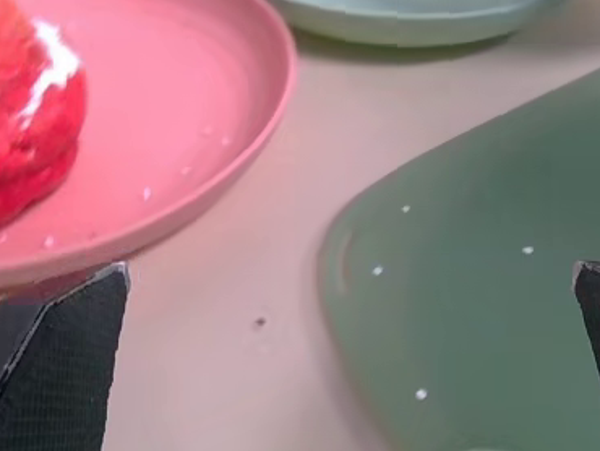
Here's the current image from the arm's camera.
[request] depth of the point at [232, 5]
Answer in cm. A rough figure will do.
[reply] 27
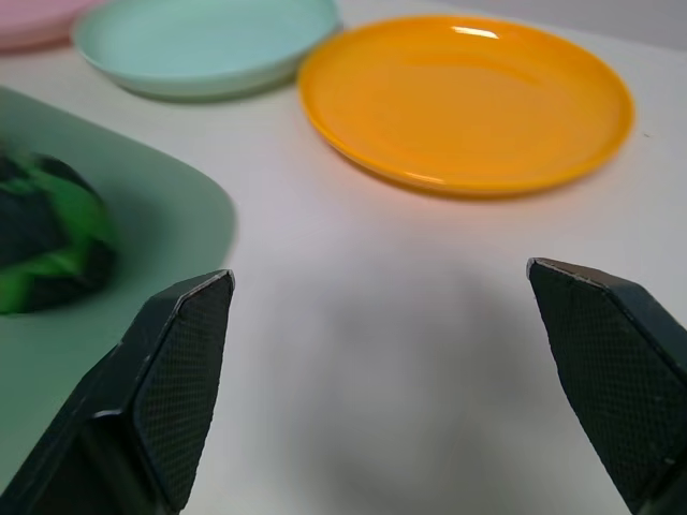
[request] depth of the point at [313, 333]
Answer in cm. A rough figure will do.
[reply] 17
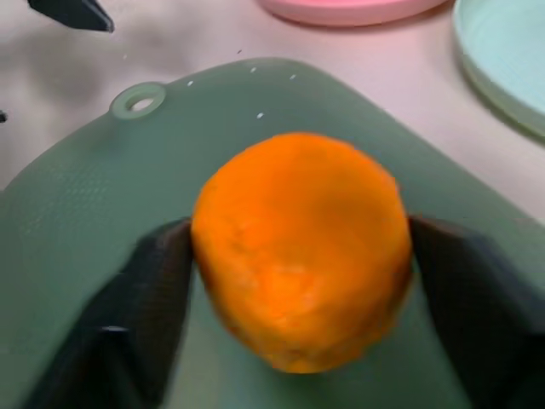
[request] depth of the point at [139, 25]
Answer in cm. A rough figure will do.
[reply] 28
